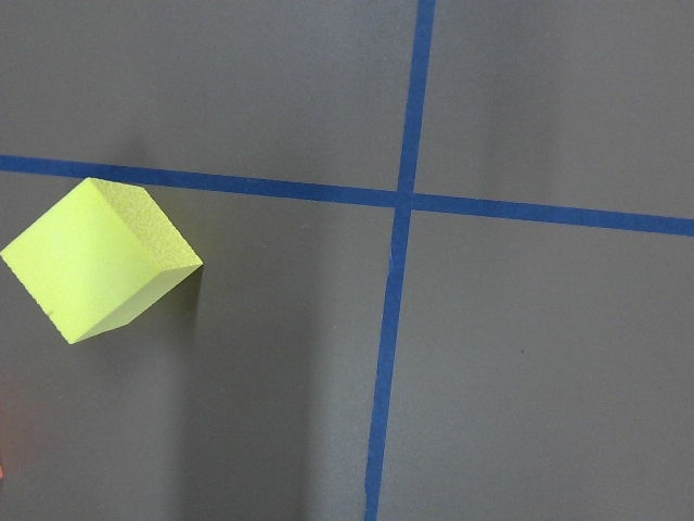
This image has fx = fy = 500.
The surface at (26, 389) is how far from the camera? No need to be exact. -> Roughly 32 centimeters.
Give the depth of the surface at (411, 144) relative to the camera. No need to be exact. -> 30 centimeters or so.
What's the distance to the surface at (323, 192) from the camera position? No need to be exact. -> I'd estimate 30 centimeters.
Under 14 centimeters from the camera, the surface at (18, 319)? -> no
Depth estimate for the surface at (389, 356), please. No need to be exact. -> It's 31 centimeters away.
Could you estimate how far the surface at (387, 276) is from the camera? No need to be exact. -> It's 30 centimeters away.
